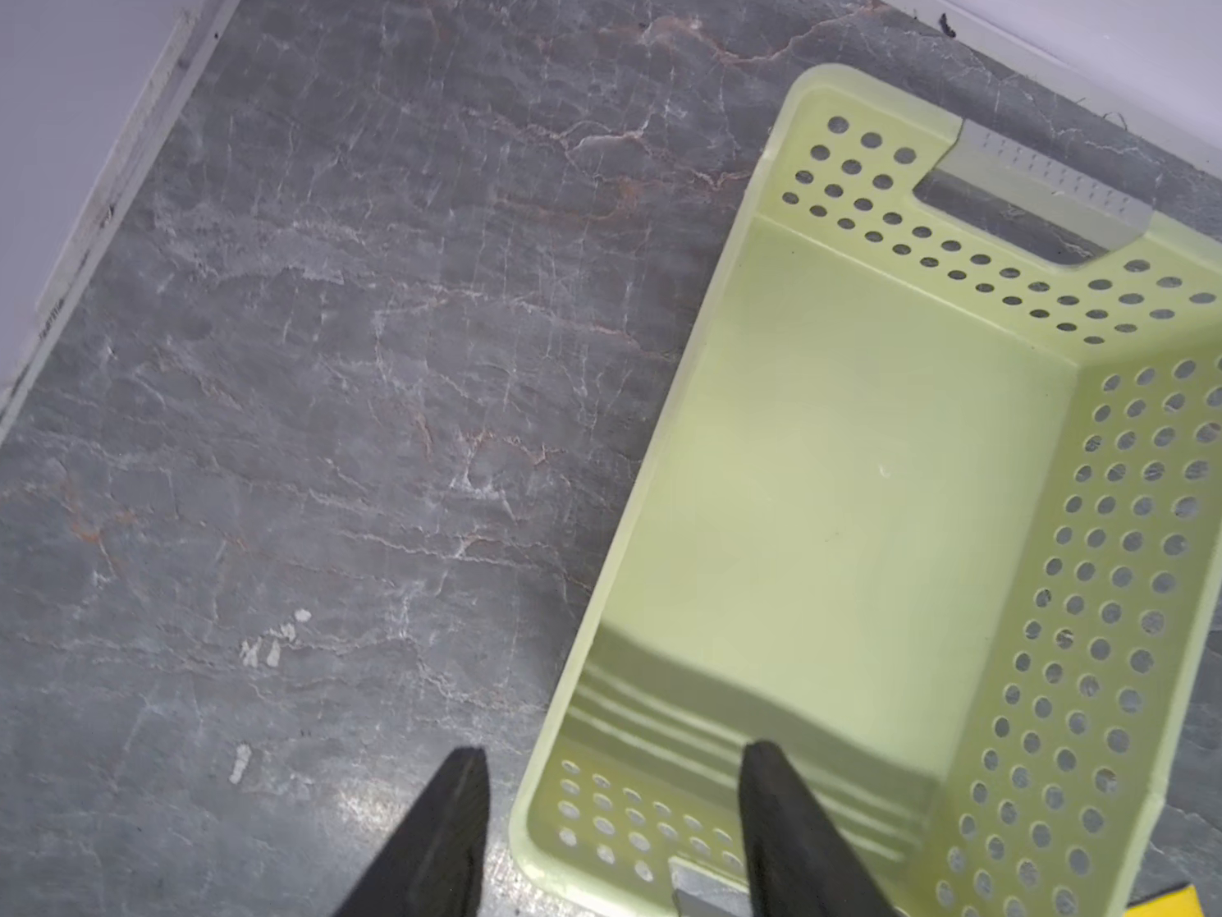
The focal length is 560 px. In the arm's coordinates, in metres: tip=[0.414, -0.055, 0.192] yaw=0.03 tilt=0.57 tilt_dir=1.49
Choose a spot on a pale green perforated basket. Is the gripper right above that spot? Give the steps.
Pale green perforated basket: pixel (917, 563)
Going straight down, the gripper lands at: (575, 656)
Offset right in the picture ≈ 0.175 m
Offset up in the picture ≈ 0.024 m
Picture right, in the arm's axes = (cos(yaw), sin(yaw)) = (cos(0.03), sin(0.03)) = (1.000, 0.030)
Picture up, in the arm's axes = (-sin(yaw), cos(yaw)) = (-0.030, 1.000)
Move = offset right × picture right + offset up × picture up = 0.175 × (1.000, 0.030) + 0.024 × (-0.030, 1.000) = (0.174, 0.029) m
New position = tip + move = (0.414, -0.055) + (0.174, 0.029) = (0.588, -0.026) m
Distance to move = √(0.174² + 0.029²) = 0.176 m
Lined up (within 0.02 m)? 0.176 ≥ 0.02, so no
